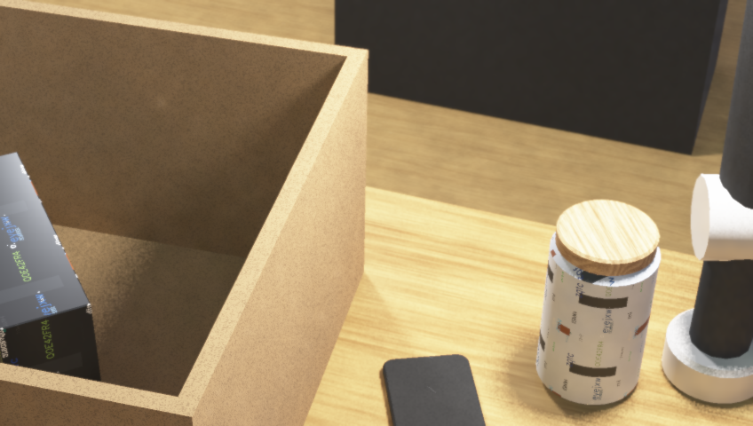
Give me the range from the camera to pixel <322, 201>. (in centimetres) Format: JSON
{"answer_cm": 104.3}

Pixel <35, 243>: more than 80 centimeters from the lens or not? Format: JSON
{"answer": true}

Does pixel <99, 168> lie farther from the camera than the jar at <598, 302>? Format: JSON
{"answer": true}

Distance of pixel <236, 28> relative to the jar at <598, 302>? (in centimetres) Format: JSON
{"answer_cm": 196.7}

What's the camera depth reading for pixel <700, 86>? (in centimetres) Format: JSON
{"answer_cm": 251.4}

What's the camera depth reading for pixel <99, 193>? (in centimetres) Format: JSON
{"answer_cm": 125.1}

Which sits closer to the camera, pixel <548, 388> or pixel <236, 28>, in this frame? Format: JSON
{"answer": "pixel <548, 388>"}

